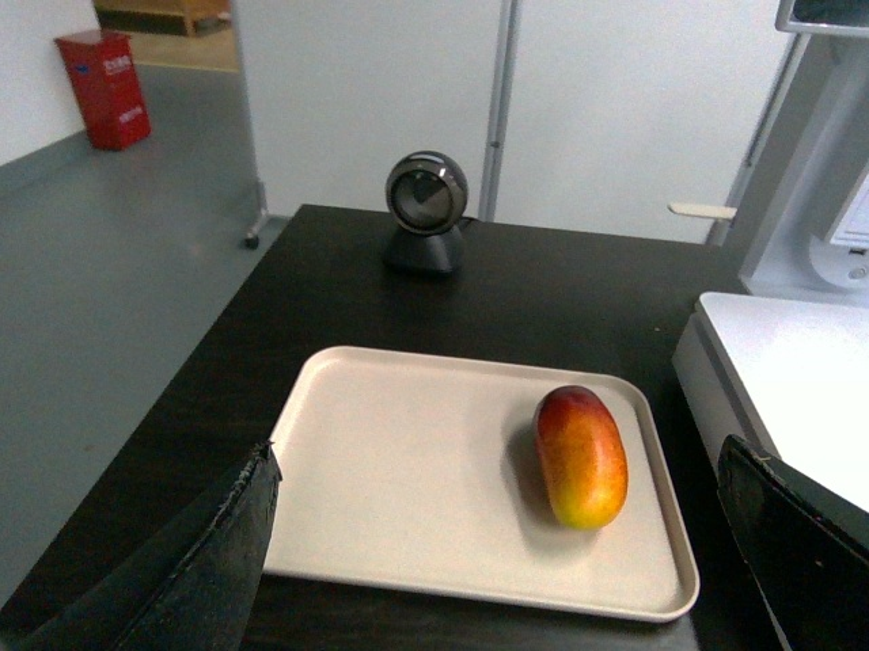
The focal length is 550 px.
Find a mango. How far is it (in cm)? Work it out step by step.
Location: (577, 440)
Edges: (564, 387), (599, 527)
Apparent size = sqrt((599 - 564)^2 + (527 - 387)^2) = 144 px
Real size: about 10.6 cm
Depth = focal length * real size / apparent size = 550 * 10.6 / 144 = 40.5 cm
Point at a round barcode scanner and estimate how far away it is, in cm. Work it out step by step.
Location: (427, 183)
Edges: (421, 272), (429, 151)
Apparent size = sqrt((429 - 421)^2 + (272 - 151)^2) = 121 px
Real size: about 13.3 cm
Depth = focal length * real size / apparent size = 550 * 13.3 / 121 = 60.5 cm
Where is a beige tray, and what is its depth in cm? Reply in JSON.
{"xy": [412, 487], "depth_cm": 40.5}
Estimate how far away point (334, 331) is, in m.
0.552
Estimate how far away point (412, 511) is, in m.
0.389
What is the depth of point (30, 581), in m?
0.333
